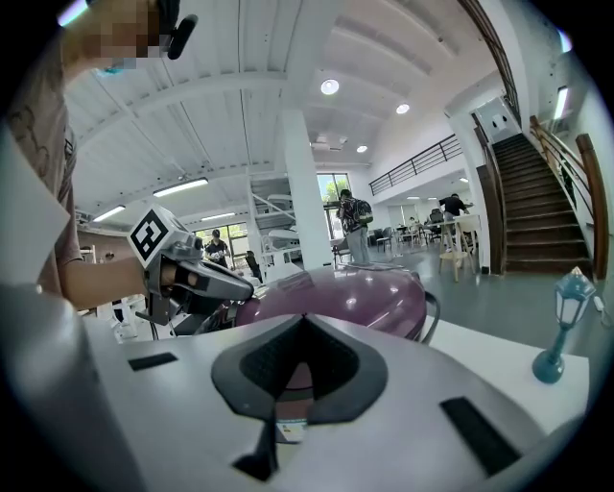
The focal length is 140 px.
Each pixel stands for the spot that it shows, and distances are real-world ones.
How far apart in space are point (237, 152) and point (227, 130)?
23.54 inches

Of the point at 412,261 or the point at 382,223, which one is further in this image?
the point at 382,223

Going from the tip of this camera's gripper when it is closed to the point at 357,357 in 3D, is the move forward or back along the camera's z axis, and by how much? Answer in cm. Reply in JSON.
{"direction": "back", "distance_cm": 3.5}

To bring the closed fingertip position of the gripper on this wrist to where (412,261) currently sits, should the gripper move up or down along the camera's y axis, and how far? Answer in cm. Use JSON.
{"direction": "down", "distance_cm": 35.0}

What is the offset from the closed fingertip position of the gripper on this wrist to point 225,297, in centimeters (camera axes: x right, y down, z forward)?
(-10.2, 2.0, 6.8)

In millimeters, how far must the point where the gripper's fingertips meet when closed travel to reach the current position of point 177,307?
192

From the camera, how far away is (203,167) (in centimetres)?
239.1

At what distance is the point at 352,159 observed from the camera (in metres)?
7.21

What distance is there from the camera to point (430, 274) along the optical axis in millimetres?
1794

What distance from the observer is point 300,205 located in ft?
4.59

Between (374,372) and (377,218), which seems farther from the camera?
(377,218)

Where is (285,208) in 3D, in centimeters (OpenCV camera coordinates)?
(-25.3, -41.2, 166.8)

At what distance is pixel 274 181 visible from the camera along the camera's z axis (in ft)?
5.36

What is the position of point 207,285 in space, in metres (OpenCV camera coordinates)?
(-0.129, 0.056, 0.164)

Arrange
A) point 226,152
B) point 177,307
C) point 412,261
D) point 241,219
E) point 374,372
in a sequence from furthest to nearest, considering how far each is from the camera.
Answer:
point 241,219 → point 412,261 → point 226,152 → point 177,307 → point 374,372

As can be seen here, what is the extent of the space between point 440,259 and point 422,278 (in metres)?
0.38

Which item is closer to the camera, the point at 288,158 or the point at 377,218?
the point at 288,158

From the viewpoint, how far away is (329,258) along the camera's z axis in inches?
55.98

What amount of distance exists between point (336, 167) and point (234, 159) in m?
6.20

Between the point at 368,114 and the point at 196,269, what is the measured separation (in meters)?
7.63

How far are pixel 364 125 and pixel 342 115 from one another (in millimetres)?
1359

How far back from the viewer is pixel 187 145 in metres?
1.67

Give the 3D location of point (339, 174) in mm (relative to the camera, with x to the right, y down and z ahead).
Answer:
(1784, -3813, 7526)

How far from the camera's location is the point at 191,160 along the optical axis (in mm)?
2052

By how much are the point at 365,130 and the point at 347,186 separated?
9.969 ft

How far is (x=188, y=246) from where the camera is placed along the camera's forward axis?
18.5cm

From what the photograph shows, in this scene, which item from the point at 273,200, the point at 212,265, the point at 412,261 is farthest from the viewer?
the point at 412,261
